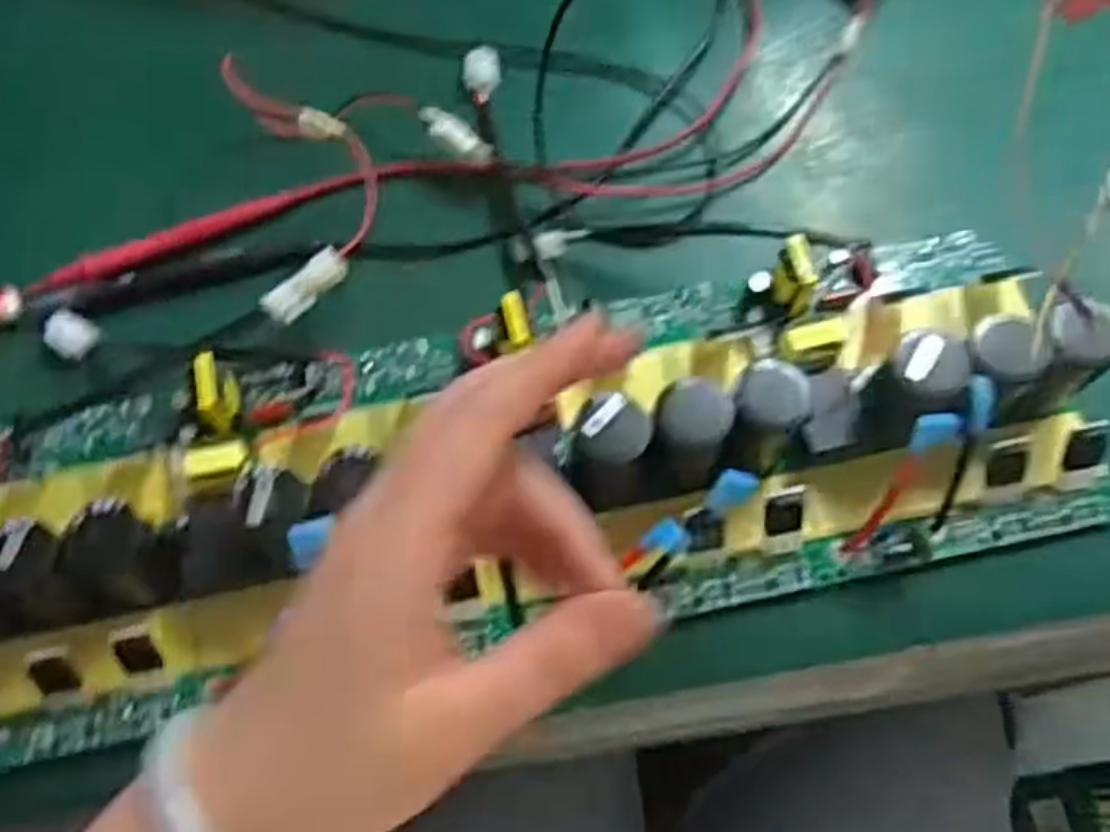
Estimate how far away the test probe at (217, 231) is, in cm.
47.8
